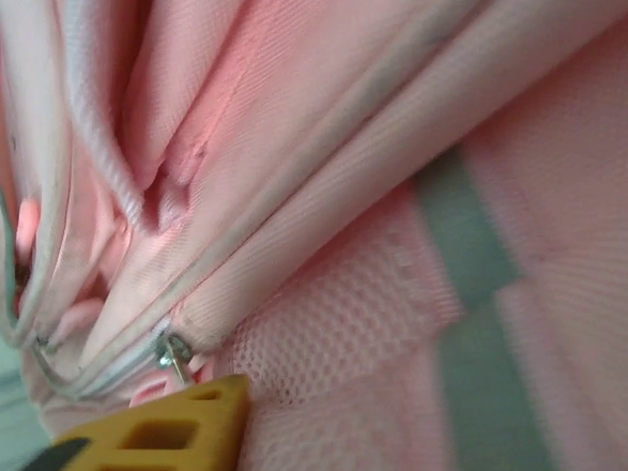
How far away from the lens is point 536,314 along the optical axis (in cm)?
6.8

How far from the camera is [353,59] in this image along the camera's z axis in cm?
6.9

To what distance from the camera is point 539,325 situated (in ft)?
0.22

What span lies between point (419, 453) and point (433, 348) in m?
0.02

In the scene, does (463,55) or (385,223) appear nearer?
(463,55)

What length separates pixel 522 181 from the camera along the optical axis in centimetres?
8.3

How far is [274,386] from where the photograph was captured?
83mm

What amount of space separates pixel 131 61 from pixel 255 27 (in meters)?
0.04

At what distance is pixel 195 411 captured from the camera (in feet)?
0.24

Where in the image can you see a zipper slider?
[173, 352]

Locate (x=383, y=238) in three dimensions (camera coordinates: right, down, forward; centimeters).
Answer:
(1.5, 0.1, 9.0)

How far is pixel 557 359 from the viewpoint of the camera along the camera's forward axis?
0.06 meters

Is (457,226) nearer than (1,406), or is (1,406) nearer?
(457,226)

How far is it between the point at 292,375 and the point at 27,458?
0.64m

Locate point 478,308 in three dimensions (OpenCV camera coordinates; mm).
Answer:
(29, 13, 75)

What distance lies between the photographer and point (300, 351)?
8.5 centimetres

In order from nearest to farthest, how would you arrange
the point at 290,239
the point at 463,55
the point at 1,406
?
the point at 463,55 → the point at 290,239 → the point at 1,406

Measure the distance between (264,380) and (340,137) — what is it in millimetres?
50
